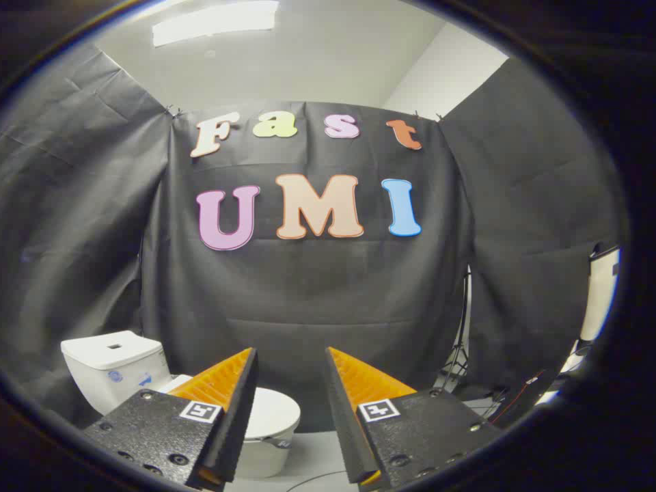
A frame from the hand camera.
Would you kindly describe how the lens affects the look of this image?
Wide fisheye distortion with dark, vignetted corners.
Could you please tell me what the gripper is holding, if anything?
Nothing; the jaws are empty.
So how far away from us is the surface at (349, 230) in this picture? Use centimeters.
81.0
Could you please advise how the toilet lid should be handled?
Gently, by its edge, without slamming it.
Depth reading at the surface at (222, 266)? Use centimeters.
72.1
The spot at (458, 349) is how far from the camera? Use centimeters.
98.0
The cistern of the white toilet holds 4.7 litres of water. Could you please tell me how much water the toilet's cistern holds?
The toilet's cistern holds 4.7 litres of water.
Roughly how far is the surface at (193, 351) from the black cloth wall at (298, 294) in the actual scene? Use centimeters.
50.4
